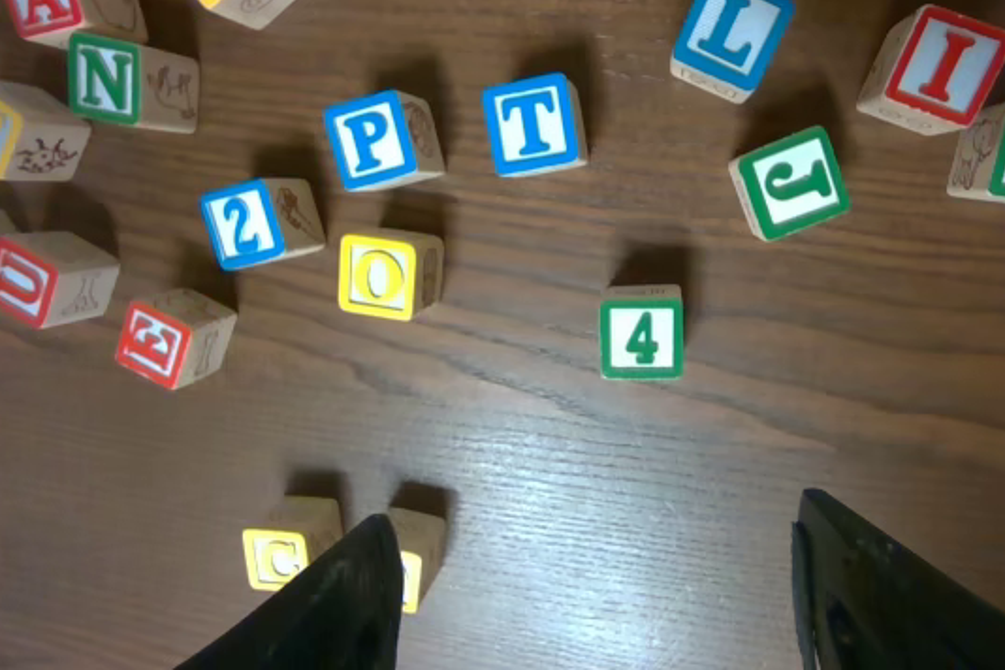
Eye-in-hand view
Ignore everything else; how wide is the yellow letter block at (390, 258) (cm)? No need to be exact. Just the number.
4
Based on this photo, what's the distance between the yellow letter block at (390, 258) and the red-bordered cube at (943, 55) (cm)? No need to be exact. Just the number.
20
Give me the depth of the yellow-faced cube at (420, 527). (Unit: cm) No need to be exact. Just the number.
27
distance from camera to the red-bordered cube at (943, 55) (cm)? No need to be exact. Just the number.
19
